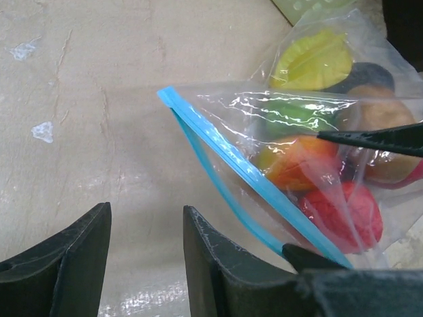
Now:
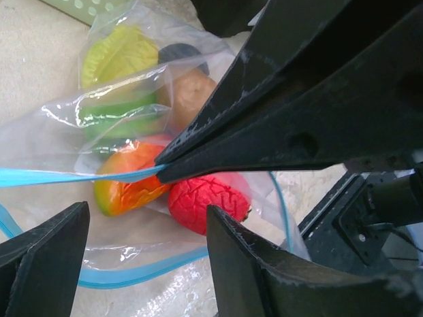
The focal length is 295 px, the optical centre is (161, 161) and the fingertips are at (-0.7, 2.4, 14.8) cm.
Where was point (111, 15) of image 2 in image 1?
[320, 16]
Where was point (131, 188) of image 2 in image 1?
[289, 172]
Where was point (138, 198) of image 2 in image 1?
[289, 183]
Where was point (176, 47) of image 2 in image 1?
[371, 67]
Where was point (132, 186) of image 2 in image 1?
[291, 171]
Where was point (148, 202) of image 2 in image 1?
[293, 190]
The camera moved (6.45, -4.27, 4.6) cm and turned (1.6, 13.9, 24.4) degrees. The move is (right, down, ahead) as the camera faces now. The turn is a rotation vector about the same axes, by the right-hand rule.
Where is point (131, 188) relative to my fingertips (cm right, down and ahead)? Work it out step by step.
Same point in image 1: (289, 172)
Lens distortion: small
Without the rotation = (289, 172) rotated by (-1.6, -13.9, -24.4) degrees = (208, 143)
Shift in x = 208 - 131 = 77 px
Pixels from centre = 208 - 161 = 47 px
Depth = (focal length × move right - pixels from centre × move ahead) / shift = (295 × 6.45 - 47 × 4.6) / 77 = (1902.75 - 216.2) / 77 = 1686.55 / 77 = 21.9 cm
Right of the camera = (x - centre x) × depth / focal length = (131 - 161) × 21.9 / 295 = -2.2 cm
Down from the camera = (y - centre y) × depth / focal length = (188 - 161) × 21.9 / 295 = 2.0 cm
Offset = (right, down, depth) - fingertips = (-2.2, 2.0, 21.9) - (-0.7, 2.4, 14.8) = (-1.5, -0.4, 7.1) cm
Would the fingertips close on that exact spot? no
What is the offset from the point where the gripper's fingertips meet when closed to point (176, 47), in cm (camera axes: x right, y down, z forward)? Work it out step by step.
Same point in image 1: (371, 67)
Lens distortion: small
Without the rotation = (371, 67) rotated by (-1.6, -13.9, -24.4) degrees = (231, 30)
Shift in x = 231 - 176 = 55 px
Pixels from centre = 231 - 161 = 70 px
Depth = (focal length × move right - pixels from centre × move ahead) / shift = (295 × 6.45 - 70 × 4.6) / 55 = (1902.75 - 322) / 55 = 1580.75 / 55 = 28.7 cm
Right of the camera = (x - centre x) × depth / focal length = (176 - 161) × 28.7 / 295 = 1.5 cm
Down from the camera = (y - centre y) × depth / focal length = (47 - 161) × 28.7 / 295 = -11.1 cm
Offset = (right, down, depth) - fingertips = (1.5, -11.1, 28.7) - (-0.7, 2.4, 14.8) = (2.2, -13.5, 13.9) cm
Would the fingertips close on that exact spot? no
